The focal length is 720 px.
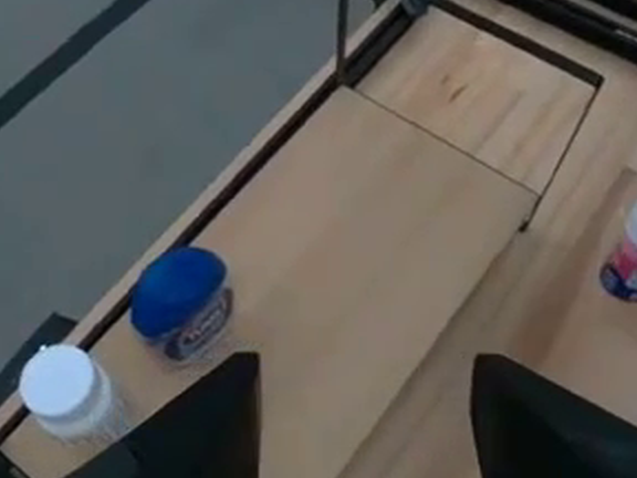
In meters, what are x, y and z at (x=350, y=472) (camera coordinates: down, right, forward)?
(0.170, 0.023, 0.515)

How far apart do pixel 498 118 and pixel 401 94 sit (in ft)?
0.310

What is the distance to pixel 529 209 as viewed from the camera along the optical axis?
576 mm

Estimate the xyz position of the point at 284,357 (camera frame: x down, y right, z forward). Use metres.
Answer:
(0.085, -0.025, 0.512)

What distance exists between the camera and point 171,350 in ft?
1.558

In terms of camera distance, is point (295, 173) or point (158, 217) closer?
point (295, 173)

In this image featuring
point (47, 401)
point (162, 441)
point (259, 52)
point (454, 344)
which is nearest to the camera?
point (162, 441)

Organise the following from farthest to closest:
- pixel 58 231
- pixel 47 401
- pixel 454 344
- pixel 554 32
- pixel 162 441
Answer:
1. pixel 58 231
2. pixel 554 32
3. pixel 454 344
4. pixel 47 401
5. pixel 162 441

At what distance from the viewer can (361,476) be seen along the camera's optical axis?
51.4 cm

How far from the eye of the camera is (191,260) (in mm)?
450

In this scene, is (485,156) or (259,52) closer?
(485,156)

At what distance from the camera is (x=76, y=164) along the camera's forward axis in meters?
1.677

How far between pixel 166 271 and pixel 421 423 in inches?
8.93

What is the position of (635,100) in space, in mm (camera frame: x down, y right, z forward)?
(-132, 303, 692)

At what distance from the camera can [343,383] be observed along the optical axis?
0.501 m

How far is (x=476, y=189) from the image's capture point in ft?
1.914

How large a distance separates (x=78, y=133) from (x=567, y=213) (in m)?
1.372

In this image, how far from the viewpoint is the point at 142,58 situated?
184.4 cm

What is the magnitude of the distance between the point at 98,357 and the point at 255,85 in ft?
4.498

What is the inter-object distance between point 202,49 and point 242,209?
138.5cm

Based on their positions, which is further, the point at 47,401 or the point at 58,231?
the point at 58,231

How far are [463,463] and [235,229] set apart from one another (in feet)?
0.811

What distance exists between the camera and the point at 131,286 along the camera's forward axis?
58.0 cm
